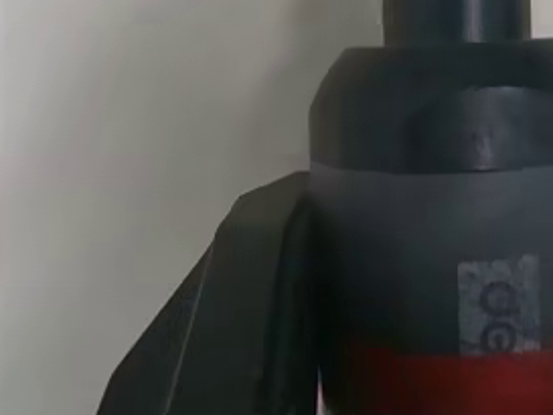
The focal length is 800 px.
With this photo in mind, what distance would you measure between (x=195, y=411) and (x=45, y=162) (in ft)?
0.262

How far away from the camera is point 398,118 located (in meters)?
0.076

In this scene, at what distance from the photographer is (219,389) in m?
0.066

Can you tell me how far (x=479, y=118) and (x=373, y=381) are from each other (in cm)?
2.8

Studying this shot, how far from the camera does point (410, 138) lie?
2.97 inches

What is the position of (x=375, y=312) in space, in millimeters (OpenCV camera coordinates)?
(10, 10, 79)

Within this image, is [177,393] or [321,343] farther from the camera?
[321,343]

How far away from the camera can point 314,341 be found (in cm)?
8.7

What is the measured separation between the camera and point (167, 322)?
74 millimetres

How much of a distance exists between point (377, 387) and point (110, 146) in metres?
0.070

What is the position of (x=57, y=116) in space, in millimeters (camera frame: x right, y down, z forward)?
(-35, -15, 135)

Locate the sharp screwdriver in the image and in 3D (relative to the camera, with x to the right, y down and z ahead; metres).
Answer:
(464,306), at (0.017, 0.009, 0.074)

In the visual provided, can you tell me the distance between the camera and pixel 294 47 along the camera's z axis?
131mm

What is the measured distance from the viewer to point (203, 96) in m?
0.133

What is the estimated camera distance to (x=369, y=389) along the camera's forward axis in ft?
0.267
